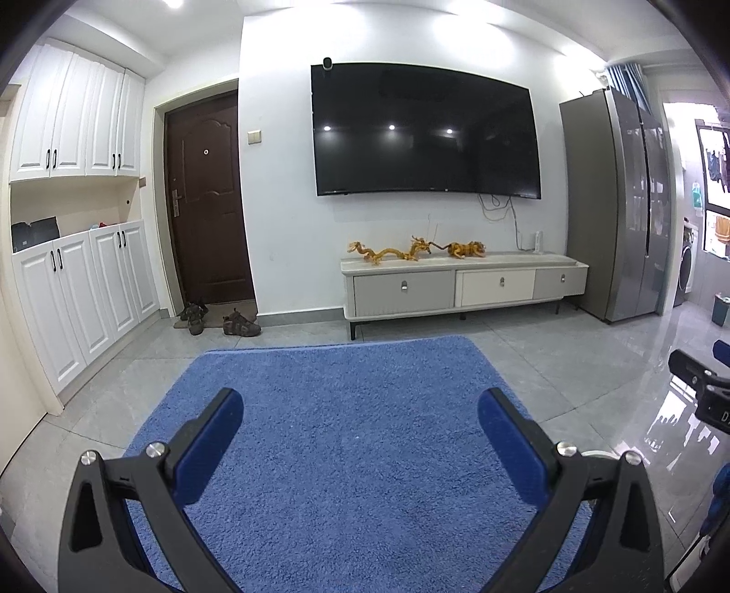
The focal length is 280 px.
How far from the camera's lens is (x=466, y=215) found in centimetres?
168.9

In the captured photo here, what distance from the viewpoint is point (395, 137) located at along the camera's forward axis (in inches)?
56.63

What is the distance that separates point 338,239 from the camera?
1687 millimetres

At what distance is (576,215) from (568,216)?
9.2 cm

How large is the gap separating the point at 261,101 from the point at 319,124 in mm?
455

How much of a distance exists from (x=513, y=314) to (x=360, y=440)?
70.78 inches

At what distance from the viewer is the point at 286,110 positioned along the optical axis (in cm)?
138.0

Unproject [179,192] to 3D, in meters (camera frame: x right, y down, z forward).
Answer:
(-1.662, -1.048, 2.016)

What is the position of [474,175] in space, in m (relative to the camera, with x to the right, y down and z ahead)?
(0.723, -0.838, 1.553)

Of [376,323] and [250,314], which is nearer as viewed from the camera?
[376,323]

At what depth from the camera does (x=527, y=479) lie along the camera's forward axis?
0.066 metres

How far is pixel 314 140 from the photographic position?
1399 mm

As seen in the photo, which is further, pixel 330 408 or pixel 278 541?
pixel 330 408

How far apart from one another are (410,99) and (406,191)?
0.615 metres

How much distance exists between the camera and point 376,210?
1.638 m

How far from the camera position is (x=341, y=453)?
315 millimetres

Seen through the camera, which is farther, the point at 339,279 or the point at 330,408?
the point at 339,279

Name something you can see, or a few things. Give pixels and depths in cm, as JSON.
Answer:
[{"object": "blue fuzzy cover", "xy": [347, 434], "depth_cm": 34.7}]
